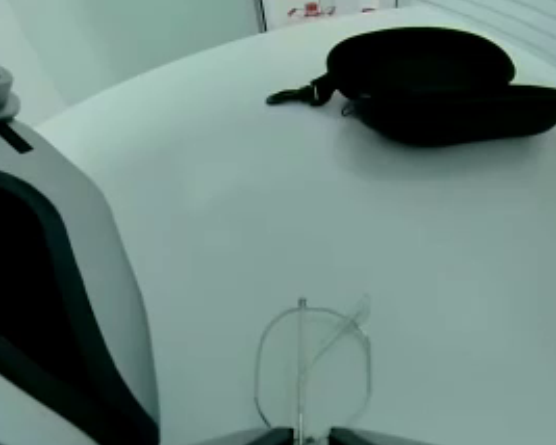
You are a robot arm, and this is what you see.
what's the real distance the case located at (440,84) to point (363,100)
Use inches.
Answer:
3.4in
What depth does the camera see point (363,100) at? Use inches.
Answer:
7.8in
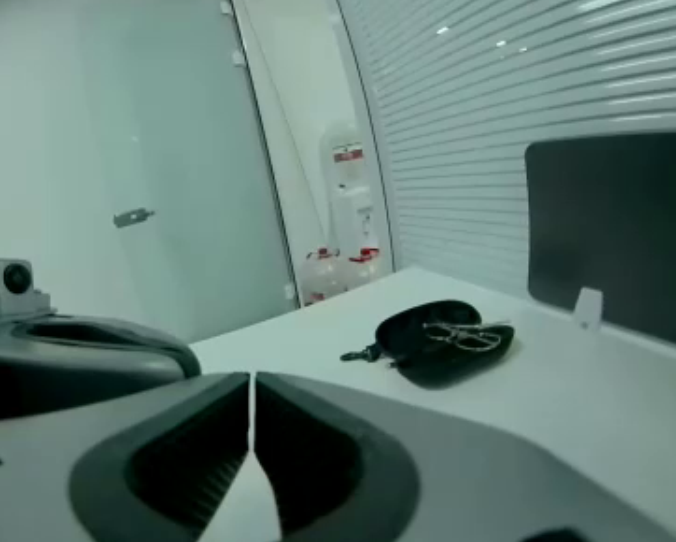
what's the real distance the case located at (445,341) to point (273,10)
Use inches.
Answer:
82.5in
What depth does the camera see the case located at (445,341) at? Use inches.
Answer:
15.0in
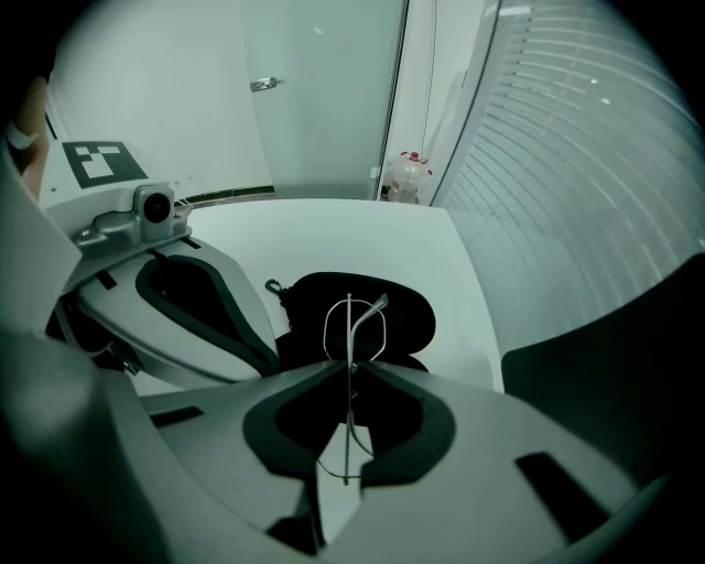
what's the real distance the case located at (403,308) to point (324,324)
Use inches.
Answer:
3.4in
What depth does the camera see point (312,224) at? Use inches.
Answer:
10.5in
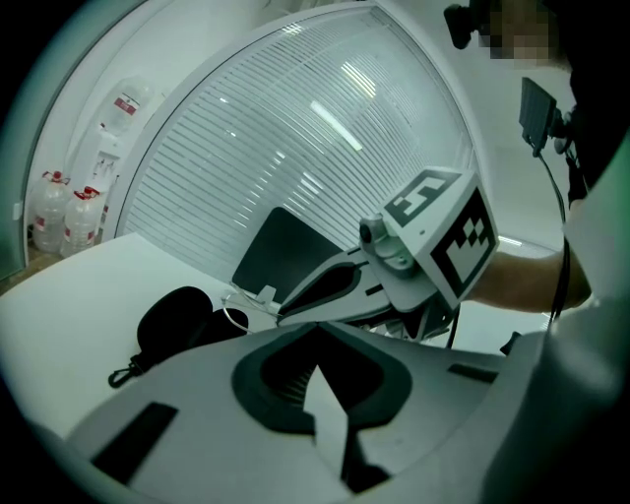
what's the real distance point (210,131) to point (268,151)
Use inches.
Answer:
6.1in
What depth does the camera see point (268,151) at? Use inches.
Answer:
12.4in
